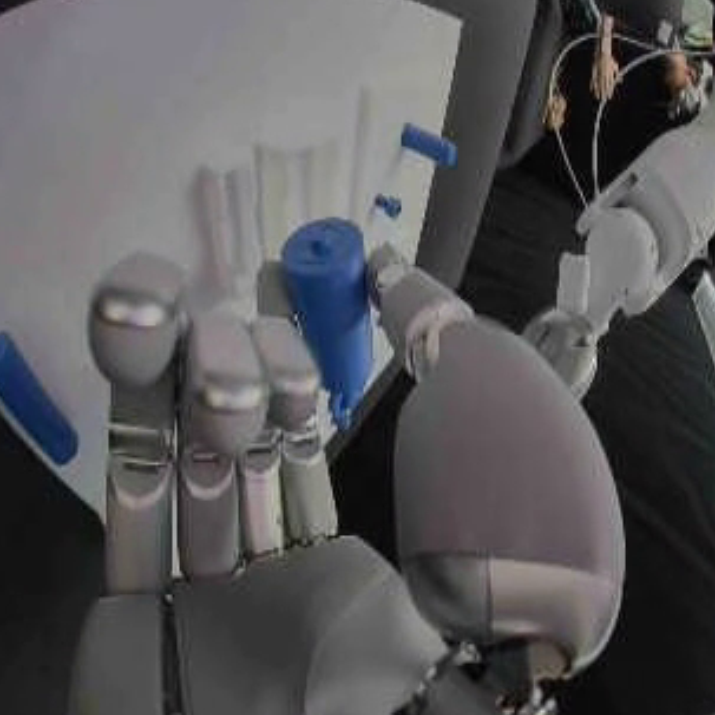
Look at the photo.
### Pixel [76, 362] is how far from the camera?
10.2 centimeters

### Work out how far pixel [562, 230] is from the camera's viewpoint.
184.7 centimeters

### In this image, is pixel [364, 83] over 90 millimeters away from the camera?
yes

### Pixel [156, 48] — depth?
7.9 centimeters

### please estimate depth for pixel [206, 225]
13.5 centimeters

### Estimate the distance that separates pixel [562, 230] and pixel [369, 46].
224.0 centimeters

